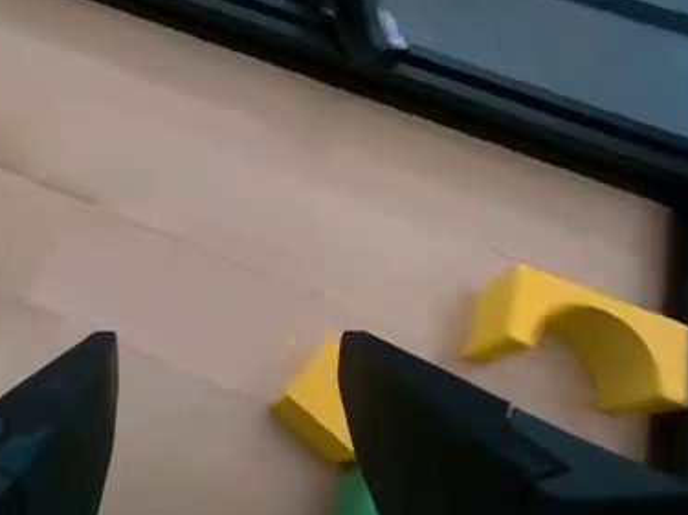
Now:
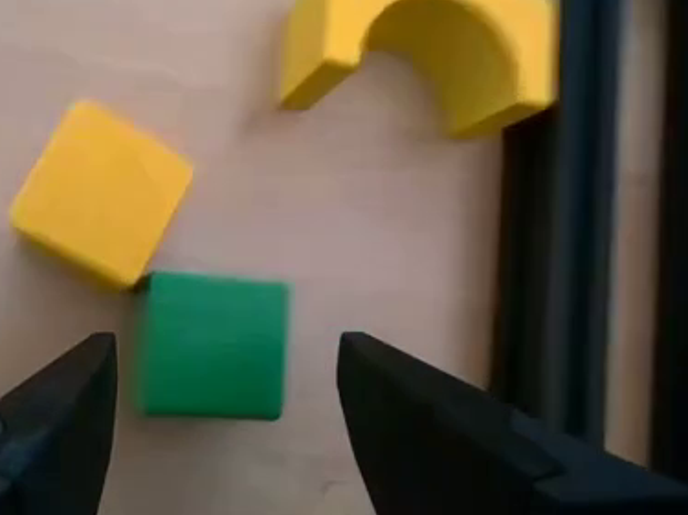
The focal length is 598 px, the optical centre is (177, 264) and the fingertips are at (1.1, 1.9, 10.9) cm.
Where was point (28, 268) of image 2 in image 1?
[273, 436]
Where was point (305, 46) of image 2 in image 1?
[491, 324]
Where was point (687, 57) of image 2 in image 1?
out of view
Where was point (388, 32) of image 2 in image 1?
[561, 328]
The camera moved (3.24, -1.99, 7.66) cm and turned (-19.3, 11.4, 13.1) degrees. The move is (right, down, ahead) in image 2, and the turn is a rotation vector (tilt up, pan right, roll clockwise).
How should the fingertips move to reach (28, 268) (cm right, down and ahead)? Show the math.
Match in image 1: (273, 436)
Lens distortion: small
Corrected for the turn = (273, 436) rotated by (19.3, -11.4, -13.1) degrees = (164, 219)
Shift in x = 164 - 28 = 136 px
Pixels from centre = 164 - 177 = -13 px
Depth = (focal length * move right - pixels from centre * move ahead) / shift = (598 * 3.24 - (-13) * 7.66) / 136 = (1937.52 - (-99.58)) / 136 = 2037.1 / 136 = 15.0 cm
Right of the camera = (x - centre x) * depth / focal length = (28 - 177) * 15.0 / 598 = -3.7 cm
Down from the camera = (y - centre y) * depth / focal length = (268 - 264) * 15.0 / 598 = 0.1 cm
Offset = (right, down, depth) - fingertips = (-3.7, 0.1, 15.0) - (1.1, 1.9, 10.9) = (-4.8, -1.8, 4.1) cm
Between the fingers? no
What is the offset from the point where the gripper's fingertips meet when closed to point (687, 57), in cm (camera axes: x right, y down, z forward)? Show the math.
Match in image 1: out of view, so can't triangulate
Estimated depth: about 18.2 cm
Right of the camera: about 15.7 cm
Down from the camera: about -6.4 cm
Offset = (right, down, depth) - fingertips = (15.7, -6.4, 18.2) - (1.1, 1.9, 10.9) = (14.6, -8.3, 7.3) cm
Between the fingers? no
